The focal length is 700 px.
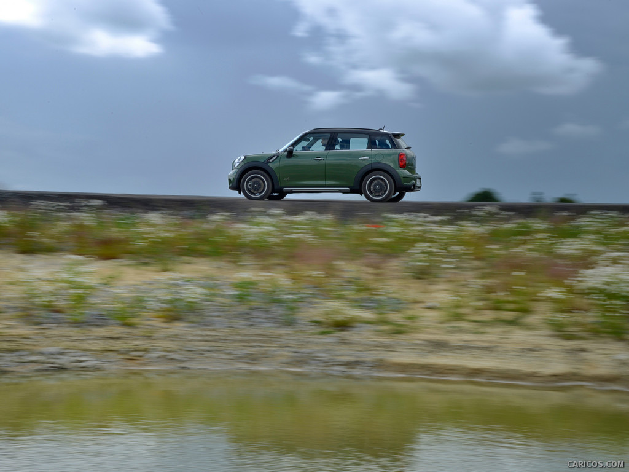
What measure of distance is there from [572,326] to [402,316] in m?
1.77

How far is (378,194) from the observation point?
1495 cm

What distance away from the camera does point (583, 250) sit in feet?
32.4

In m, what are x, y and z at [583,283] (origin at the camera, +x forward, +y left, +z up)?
(8.41, -3.23, -0.56)

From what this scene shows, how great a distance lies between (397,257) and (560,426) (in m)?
4.96

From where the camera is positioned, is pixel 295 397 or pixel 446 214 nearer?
pixel 295 397

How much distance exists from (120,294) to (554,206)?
905 centimetres

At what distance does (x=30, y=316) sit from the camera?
742 centimetres

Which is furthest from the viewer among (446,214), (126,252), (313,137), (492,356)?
(313,137)

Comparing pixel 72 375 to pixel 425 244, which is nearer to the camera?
pixel 72 375

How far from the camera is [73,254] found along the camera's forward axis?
9.92m

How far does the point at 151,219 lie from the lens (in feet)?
38.7

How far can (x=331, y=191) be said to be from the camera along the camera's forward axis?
50.2 ft

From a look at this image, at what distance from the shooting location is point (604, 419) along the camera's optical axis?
5262mm

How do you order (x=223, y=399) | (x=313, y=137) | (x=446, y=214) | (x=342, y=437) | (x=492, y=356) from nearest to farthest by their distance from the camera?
(x=342, y=437)
(x=223, y=399)
(x=492, y=356)
(x=446, y=214)
(x=313, y=137)

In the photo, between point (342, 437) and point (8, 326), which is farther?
point (8, 326)

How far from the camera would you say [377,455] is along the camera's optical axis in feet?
14.0

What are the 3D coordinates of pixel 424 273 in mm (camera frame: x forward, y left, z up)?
(9188, -1439, -496)

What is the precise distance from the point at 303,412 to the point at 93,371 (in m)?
2.24

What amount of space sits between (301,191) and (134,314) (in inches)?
327

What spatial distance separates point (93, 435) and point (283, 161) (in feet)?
36.5

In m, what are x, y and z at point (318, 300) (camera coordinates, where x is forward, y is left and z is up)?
(8.11, -0.05, -0.74)

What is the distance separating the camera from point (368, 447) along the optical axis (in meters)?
4.42
